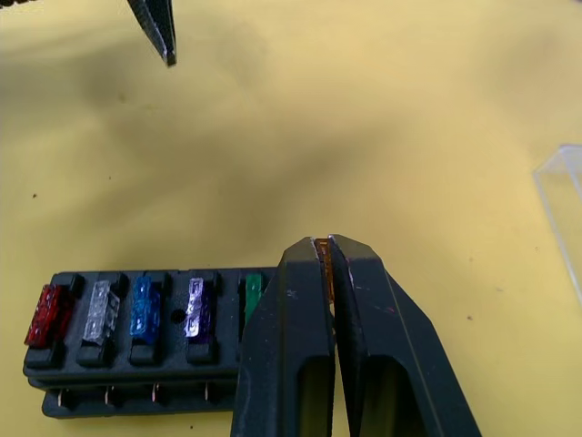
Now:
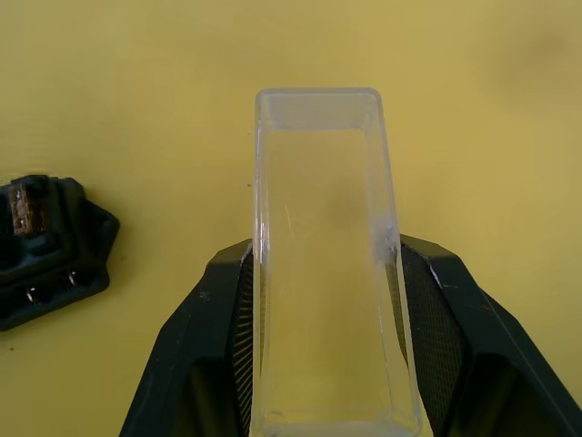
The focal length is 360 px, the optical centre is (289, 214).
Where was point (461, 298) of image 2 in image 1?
on the gripper
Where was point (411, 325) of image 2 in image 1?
on the gripper
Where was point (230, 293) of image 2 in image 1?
on the gripper
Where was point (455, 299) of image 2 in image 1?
on the gripper
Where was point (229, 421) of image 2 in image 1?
on the gripper
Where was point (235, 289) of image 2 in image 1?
on the gripper
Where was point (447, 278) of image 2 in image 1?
on the gripper
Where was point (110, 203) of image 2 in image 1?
hidden
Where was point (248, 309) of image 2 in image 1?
on the gripper
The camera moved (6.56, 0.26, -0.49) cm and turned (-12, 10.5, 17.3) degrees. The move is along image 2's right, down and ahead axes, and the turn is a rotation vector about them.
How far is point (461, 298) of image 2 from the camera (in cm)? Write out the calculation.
In image 1: it moves with the camera, so can't triangulate
Depth by eye: about 6.5 cm
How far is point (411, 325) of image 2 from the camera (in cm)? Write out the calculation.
In image 1: it moves with the camera, so can't triangulate
Depth by eye: about 8.0 cm
